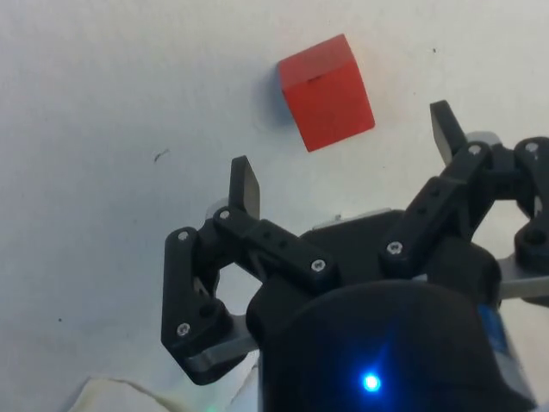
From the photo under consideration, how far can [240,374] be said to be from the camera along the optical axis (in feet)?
1.84

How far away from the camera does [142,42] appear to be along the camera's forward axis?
14.31 inches

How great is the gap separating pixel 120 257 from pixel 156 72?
17.7cm

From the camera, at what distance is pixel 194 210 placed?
1.456ft

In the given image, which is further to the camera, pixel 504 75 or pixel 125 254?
pixel 125 254

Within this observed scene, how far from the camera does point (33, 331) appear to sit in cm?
51.9

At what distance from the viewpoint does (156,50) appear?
36.6cm

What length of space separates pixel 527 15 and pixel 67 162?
0.35 m

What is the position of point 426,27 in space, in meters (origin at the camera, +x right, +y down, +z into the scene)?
(0.103, -0.122, 0.362)

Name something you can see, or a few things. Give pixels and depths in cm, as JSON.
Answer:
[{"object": "red cube", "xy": [326, 92], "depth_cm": 33.1}]

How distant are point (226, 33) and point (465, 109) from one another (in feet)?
0.61

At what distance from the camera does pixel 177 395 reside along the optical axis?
1.902 ft

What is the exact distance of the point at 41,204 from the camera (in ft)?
1.43

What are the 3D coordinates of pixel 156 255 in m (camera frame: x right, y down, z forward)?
(-0.106, 0.045, 0.470)

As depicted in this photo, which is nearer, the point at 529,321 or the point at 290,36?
the point at 290,36

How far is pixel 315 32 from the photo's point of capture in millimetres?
362

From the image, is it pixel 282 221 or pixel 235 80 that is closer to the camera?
pixel 235 80

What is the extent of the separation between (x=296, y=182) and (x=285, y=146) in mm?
34
